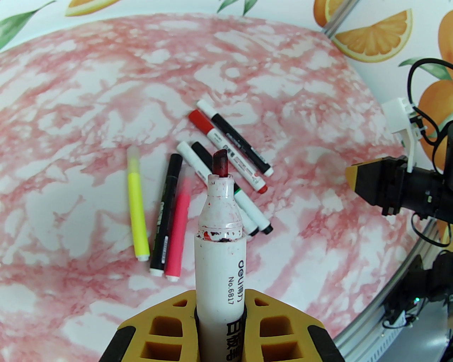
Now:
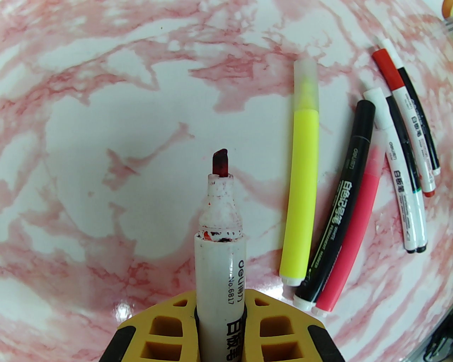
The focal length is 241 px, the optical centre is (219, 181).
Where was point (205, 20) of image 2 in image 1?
[84, 141]
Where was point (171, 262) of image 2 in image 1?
[85, 256]
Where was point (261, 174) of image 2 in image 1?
[117, 210]
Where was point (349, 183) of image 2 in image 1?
[163, 202]
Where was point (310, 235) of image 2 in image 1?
[143, 233]
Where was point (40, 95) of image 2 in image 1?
[20, 191]
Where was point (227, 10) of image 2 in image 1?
[94, 131]
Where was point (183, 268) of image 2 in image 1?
[90, 259]
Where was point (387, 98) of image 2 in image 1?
[194, 144]
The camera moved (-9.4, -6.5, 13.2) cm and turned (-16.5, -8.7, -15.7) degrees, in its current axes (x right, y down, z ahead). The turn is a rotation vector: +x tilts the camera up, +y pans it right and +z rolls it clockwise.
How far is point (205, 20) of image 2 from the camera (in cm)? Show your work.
In image 1: (84, 141)
Lens distortion: too large to triangulate
Estimated depth ≈ 12.5 cm
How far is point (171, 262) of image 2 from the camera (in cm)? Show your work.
In image 1: (85, 256)
Lens distortion: too large to triangulate
Estimated depth ≈ 11.7 cm
